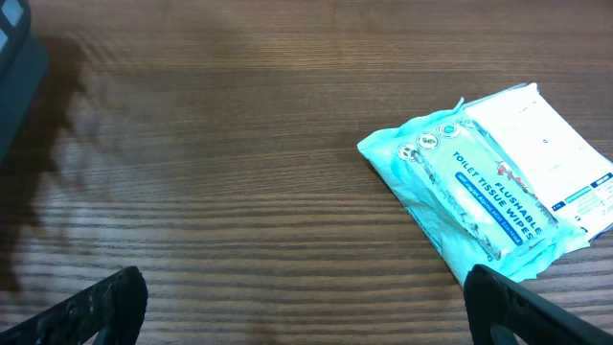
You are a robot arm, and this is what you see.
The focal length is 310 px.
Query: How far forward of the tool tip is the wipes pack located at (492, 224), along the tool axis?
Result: Approximately 7.3 centimetres
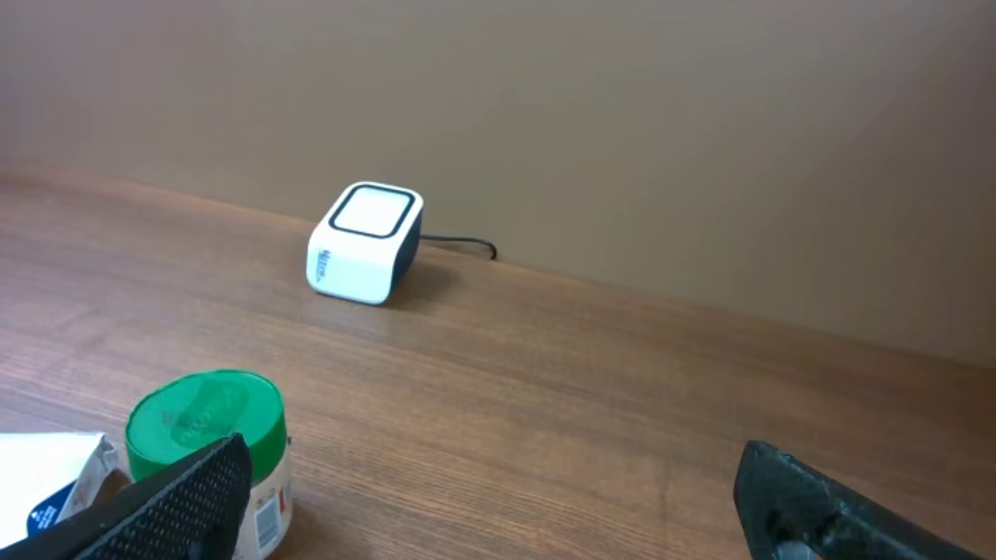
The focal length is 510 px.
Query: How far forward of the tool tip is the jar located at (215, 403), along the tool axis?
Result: Approximately 11.8 centimetres
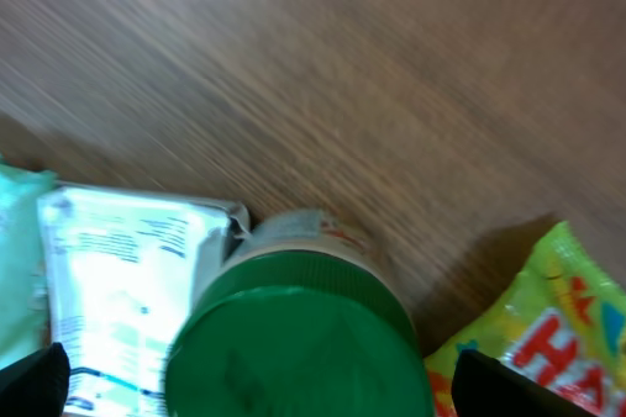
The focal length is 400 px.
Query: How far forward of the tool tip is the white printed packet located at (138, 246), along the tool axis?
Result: Approximately 6.6 centimetres
